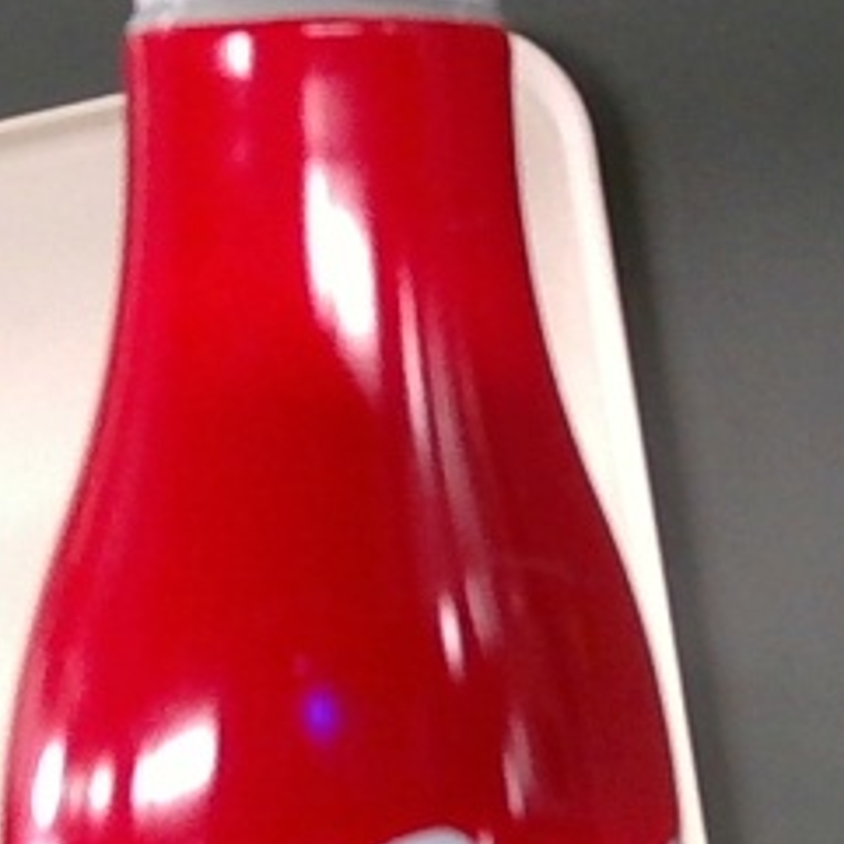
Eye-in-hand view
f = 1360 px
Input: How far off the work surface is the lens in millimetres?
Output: It's 325 millimetres up.
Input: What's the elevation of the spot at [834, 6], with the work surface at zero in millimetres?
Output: It's 0 millimetres up.
